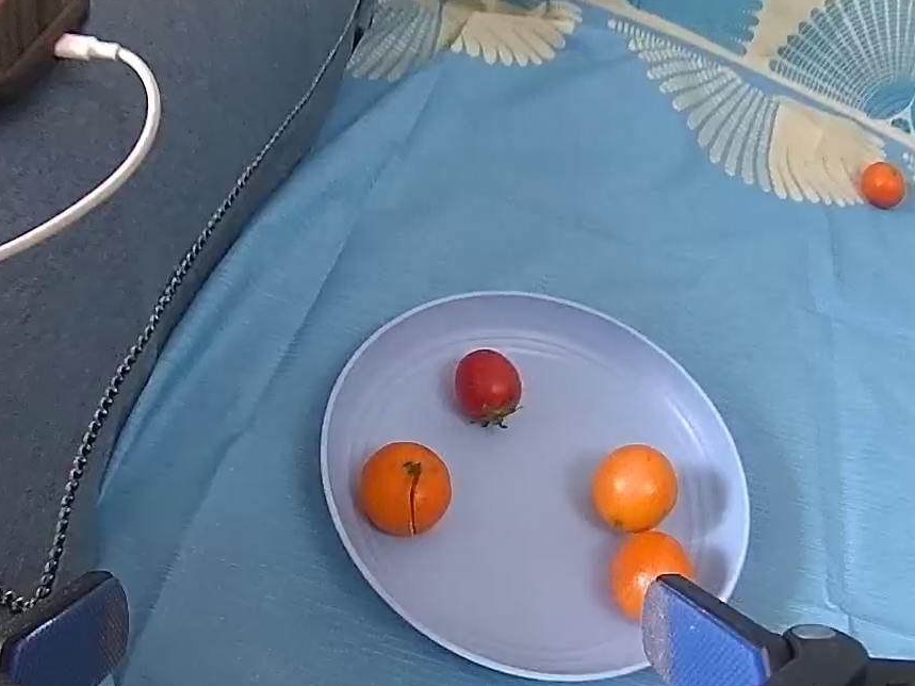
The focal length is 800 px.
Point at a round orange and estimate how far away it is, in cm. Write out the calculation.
Location: (403, 483)
Opposite edges: (404, 442), (404, 536)
Span in pixels = 536 - 442 = 94 px
Real span ≈ 3.7 cm
Depth = focal length * real span / span in pixels = 800 * 3.7 / 94 = 31.5 cm
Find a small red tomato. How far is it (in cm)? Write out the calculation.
Location: (486, 381)
Opposite edges: (487, 348), (487, 425)
Span in pixels = 425 - 348 = 77 px
Real span ≈ 3.4 cm
Depth = focal length * real span / span in pixels = 800 * 3.4 / 77 = 35.3 cm
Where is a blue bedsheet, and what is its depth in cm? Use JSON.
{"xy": [835, 333], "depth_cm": 43.5}
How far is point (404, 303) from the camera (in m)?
0.402
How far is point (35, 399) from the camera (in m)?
0.242
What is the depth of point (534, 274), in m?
0.425
